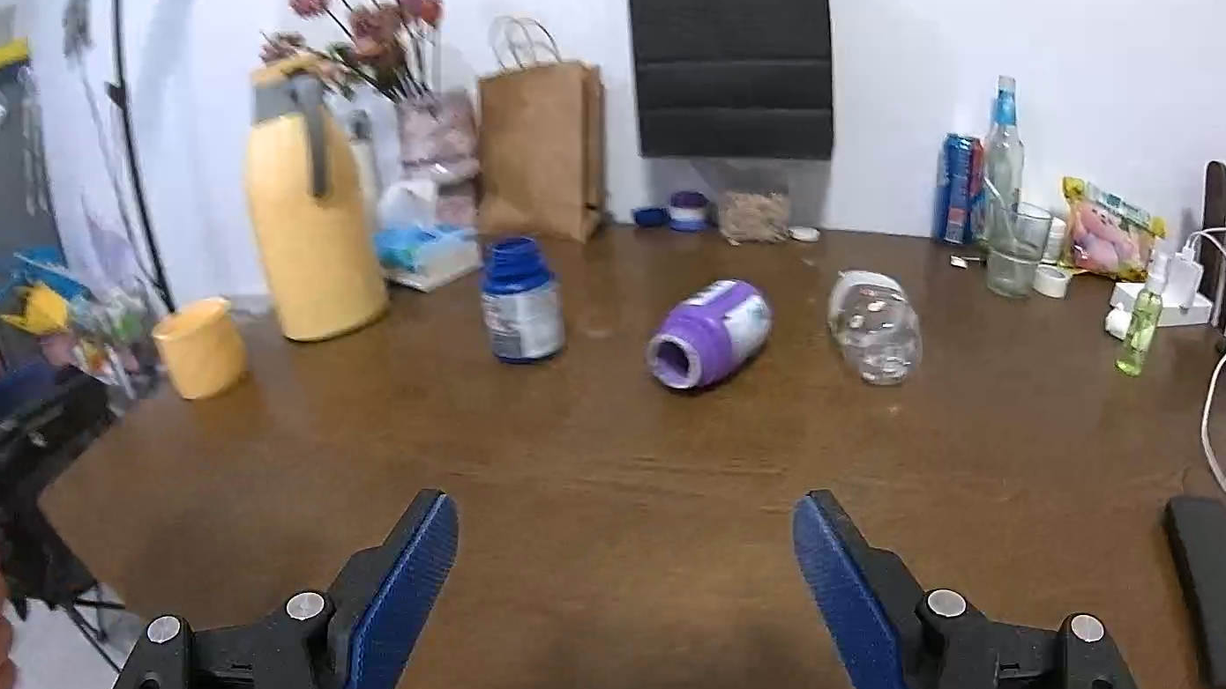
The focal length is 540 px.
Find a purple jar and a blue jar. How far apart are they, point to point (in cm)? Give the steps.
Purple jar: at (709, 333), depth ≈ 38.2 cm
Blue jar: at (521, 302), depth ≈ 43.3 cm
Offset across the image ≈ 14.6 cm
Depth offset = 43.3 - 38.2 = 5.1 cm
Total distance = sqrt(offset across the image^2 + depth offset^2) = sqrt(14.6^2 + 5.1^2) = 15.5 cm
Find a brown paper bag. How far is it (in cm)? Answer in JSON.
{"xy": [539, 152], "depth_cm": 74.5}
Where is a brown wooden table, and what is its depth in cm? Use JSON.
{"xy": [634, 448], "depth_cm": 35.5}
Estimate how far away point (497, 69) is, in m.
0.771
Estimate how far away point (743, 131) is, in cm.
61.6
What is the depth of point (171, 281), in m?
1.256
